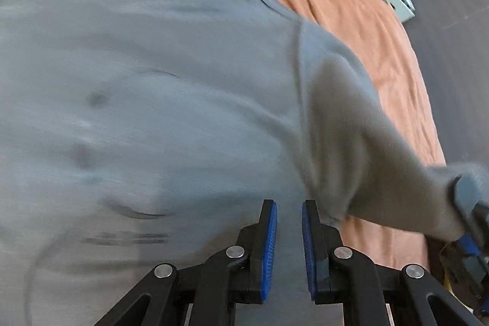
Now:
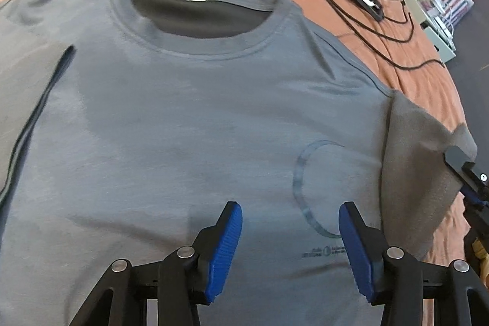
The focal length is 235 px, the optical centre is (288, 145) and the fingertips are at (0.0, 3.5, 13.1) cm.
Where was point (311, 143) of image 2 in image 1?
[122, 71]
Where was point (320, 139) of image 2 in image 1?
[139, 66]
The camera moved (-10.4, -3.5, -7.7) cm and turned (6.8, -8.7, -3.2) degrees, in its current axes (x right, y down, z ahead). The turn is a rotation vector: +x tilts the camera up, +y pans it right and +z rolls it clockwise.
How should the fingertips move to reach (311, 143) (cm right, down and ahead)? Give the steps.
Match in image 1: (122, 71)
Lens distortion: too large to triangulate
Depth ≈ 21.0 cm
Right of the camera = (x − centre x) × depth / focal length = (311 − 288) × 21.0 / 235 = 2.1 cm
Down from the camera = (y − centre y) × depth / focal length = (143 − 145) × 21.0 / 235 = -0.2 cm
Offset = (right, down, depth) − fingertips = (2.1, -0.2, 21.0) − (0.0, 3.5, 13.1) = (2.1, -3.7, 7.9) cm
Would the fingertips close on that exact spot? no
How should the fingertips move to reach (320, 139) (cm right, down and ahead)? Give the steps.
Match in image 1: (139, 66)
Lens distortion: too large to triangulate
Depth ≈ 21.7 cm
Right of the camera = (x − centre x) × depth / focal length = (320 − 288) × 21.7 / 235 = 3.0 cm
Down from the camera = (y − centre y) × depth / focal length = (139 − 145) × 21.7 / 235 = -0.6 cm
Offset = (right, down, depth) − fingertips = (3.0, -0.6, 21.7) − (0.0, 3.5, 13.1) = (3.0, -4.1, 8.6) cm
Would the fingertips close on that exact spot? no
